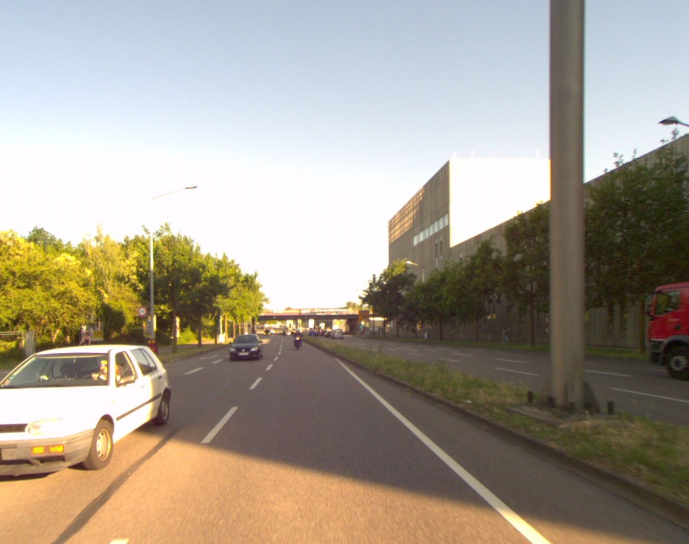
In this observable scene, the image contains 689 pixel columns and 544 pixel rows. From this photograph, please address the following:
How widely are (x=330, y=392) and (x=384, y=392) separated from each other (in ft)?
4.82

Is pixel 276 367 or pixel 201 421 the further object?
pixel 276 367

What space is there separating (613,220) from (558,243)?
21.8 metres

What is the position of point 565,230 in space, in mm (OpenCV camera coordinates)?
(2798, -493, 6383)

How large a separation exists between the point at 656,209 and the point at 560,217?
23.7 metres

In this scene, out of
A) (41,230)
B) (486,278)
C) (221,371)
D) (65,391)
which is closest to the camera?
(65,391)

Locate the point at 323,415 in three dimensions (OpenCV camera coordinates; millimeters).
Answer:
(-438, 2765, 8488)

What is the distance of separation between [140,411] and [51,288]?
1255 inches

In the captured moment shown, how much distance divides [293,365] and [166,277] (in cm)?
1469

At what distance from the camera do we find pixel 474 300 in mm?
43048

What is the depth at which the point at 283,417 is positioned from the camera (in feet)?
27.3

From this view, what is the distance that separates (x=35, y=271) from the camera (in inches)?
1122

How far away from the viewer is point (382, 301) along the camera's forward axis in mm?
72741

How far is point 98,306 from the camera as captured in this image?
31942 millimetres

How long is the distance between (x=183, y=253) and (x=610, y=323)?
107ft

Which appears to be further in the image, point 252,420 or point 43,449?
point 252,420

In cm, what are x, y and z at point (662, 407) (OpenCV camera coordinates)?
(621, 273, 946)

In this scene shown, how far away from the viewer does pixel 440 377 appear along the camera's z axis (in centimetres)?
1114

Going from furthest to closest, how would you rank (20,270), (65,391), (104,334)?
1. (104,334)
2. (20,270)
3. (65,391)

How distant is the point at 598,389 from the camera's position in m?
12.4

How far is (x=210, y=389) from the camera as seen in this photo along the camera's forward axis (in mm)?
12759

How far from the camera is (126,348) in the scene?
34341 millimetres

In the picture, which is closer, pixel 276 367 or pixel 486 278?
pixel 276 367
